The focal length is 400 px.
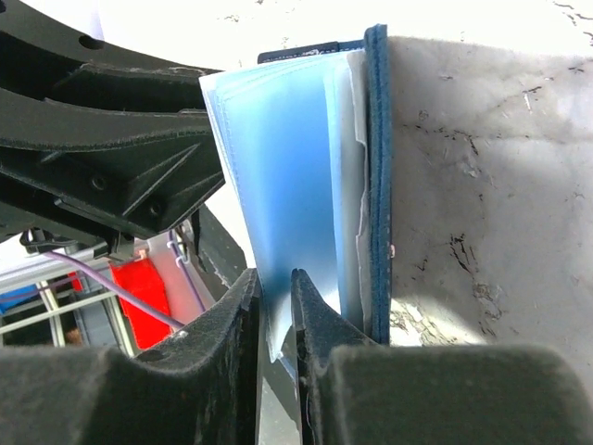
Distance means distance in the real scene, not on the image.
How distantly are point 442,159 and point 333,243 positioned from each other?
0.146ft

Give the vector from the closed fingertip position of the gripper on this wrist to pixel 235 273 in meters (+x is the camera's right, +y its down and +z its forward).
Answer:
(-0.048, 0.026, 0.212)

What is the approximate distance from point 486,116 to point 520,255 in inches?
1.59

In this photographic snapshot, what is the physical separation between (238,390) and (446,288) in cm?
8.7

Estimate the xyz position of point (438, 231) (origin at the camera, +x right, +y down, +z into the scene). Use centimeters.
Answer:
(4.9, 0.3, 13.9)

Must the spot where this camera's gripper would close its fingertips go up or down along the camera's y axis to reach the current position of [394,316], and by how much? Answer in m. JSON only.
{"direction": "down", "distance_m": 0.021}

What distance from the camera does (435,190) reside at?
0.441 feet

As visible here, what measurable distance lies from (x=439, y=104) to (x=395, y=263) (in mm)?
67

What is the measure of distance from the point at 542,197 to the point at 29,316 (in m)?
2.916

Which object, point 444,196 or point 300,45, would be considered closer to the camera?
point 444,196

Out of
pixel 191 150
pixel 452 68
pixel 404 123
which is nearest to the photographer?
pixel 452 68

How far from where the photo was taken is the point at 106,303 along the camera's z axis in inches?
99.51

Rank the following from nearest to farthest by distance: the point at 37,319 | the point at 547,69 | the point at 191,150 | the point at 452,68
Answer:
the point at 547,69 → the point at 452,68 → the point at 191,150 → the point at 37,319

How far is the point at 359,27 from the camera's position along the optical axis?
5.59 inches

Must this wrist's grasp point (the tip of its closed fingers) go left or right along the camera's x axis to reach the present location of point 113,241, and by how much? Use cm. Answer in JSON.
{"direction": "left", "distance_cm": 7.8}

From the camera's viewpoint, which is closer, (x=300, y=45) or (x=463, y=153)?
(x=463, y=153)

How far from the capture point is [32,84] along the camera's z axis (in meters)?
0.158

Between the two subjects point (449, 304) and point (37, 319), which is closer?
point (449, 304)

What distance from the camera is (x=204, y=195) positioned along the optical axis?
18.5cm

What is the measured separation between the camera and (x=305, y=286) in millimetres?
120

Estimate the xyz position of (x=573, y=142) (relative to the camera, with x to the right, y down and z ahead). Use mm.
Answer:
(65, -19, 94)

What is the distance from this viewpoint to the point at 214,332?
0.085 m

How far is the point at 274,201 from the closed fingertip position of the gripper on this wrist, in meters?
0.032

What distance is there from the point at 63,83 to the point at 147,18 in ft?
0.805

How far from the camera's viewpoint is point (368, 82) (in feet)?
0.422

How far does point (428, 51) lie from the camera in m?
0.121

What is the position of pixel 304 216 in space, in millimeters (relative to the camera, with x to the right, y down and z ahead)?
(3, -2, 135)
